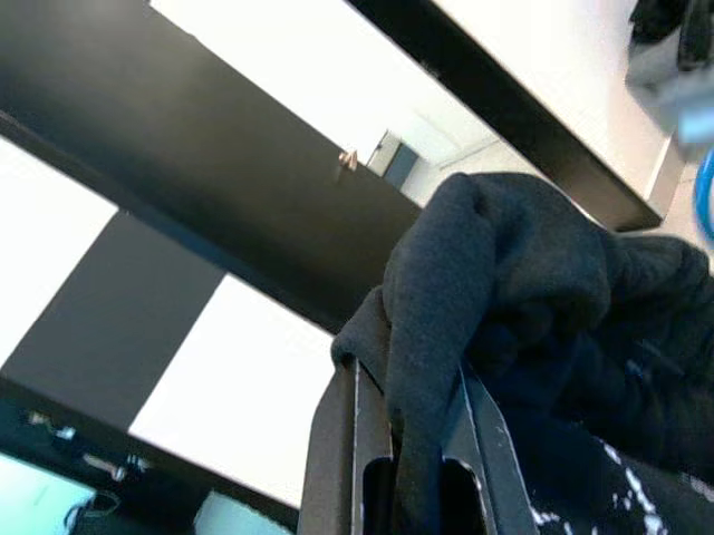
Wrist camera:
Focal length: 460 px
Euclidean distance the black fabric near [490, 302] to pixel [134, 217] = 864mm
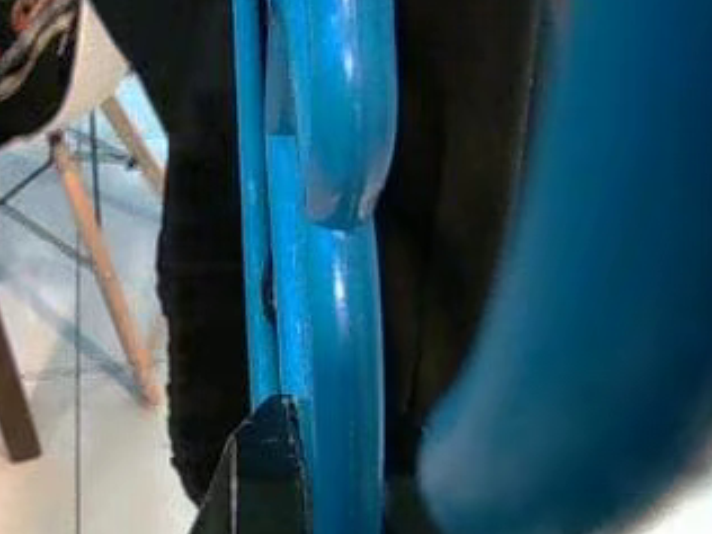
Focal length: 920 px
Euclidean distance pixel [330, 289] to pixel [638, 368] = 23mm
